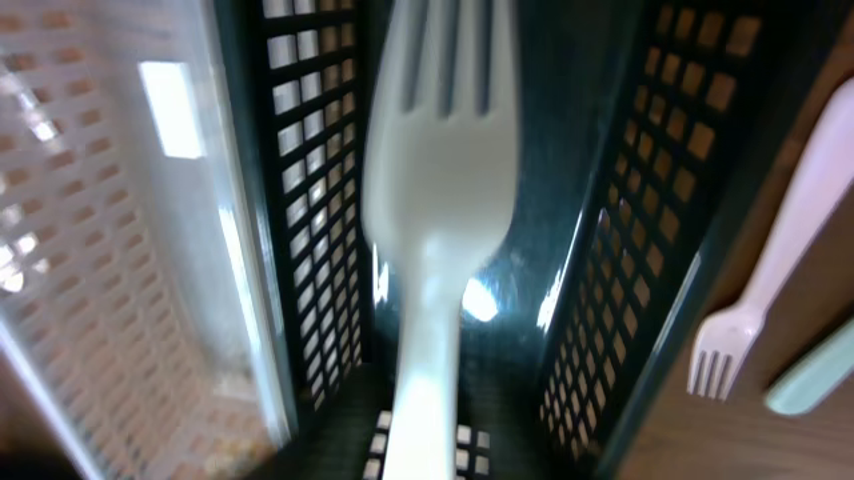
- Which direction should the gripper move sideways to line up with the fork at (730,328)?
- Right
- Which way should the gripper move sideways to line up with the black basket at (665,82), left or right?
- Right
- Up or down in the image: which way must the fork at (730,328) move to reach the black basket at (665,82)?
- Up
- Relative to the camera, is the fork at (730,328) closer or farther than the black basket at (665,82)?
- Farther
